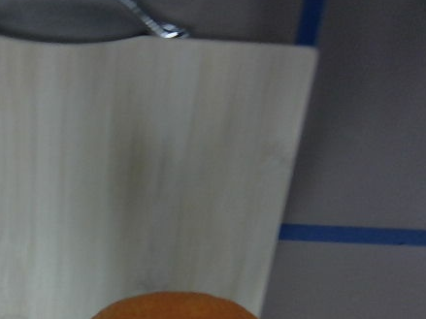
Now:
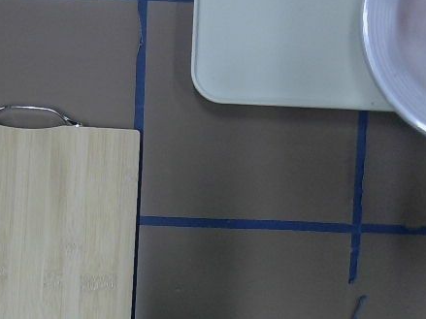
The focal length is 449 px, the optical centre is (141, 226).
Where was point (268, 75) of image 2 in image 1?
out of view
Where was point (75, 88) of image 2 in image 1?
out of view
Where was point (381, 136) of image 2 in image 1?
out of view
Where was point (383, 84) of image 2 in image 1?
out of view
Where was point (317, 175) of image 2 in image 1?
out of view
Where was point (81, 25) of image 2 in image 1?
out of view
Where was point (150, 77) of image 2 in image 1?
out of view
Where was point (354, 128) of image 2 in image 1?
out of view
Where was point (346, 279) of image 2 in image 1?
out of view
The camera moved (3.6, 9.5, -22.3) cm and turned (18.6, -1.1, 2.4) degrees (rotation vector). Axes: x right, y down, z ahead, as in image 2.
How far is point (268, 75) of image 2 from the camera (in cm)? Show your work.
In image 1: out of view, so can't triangulate
Depth ≈ 47.4 cm
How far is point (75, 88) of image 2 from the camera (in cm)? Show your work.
In image 1: out of view, so can't triangulate
Depth ≈ 47.3 cm
